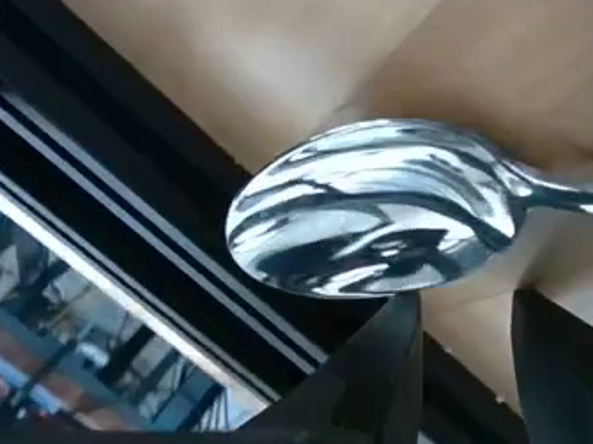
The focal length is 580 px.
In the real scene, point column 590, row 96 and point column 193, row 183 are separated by 8.0 centimetres, point to point.
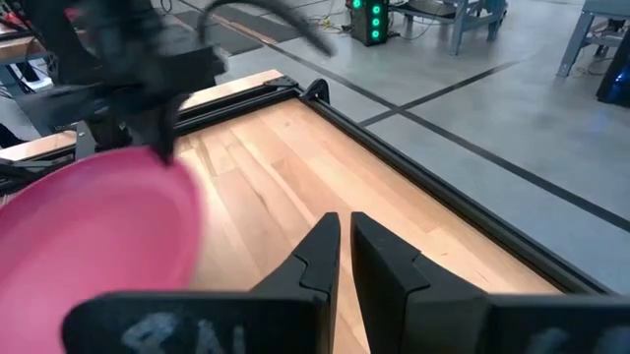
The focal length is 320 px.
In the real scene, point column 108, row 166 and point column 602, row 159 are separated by 210.1 centimetres, point to point.
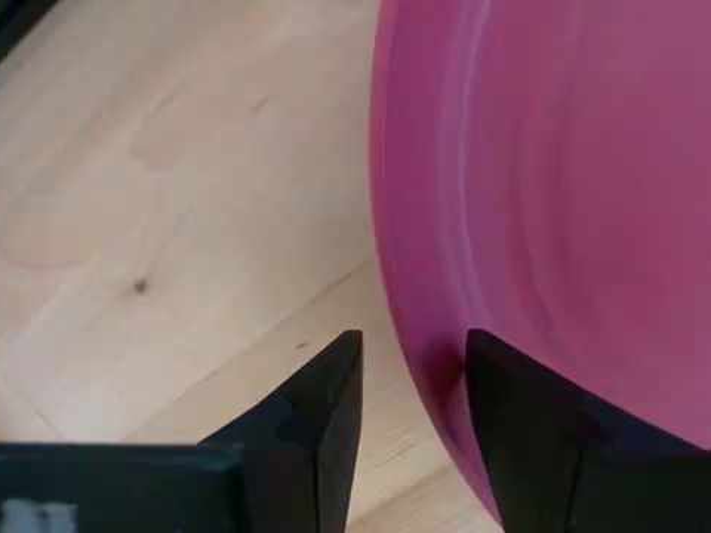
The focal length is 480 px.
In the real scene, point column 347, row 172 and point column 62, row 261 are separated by 8.6 centimetres, point to point.
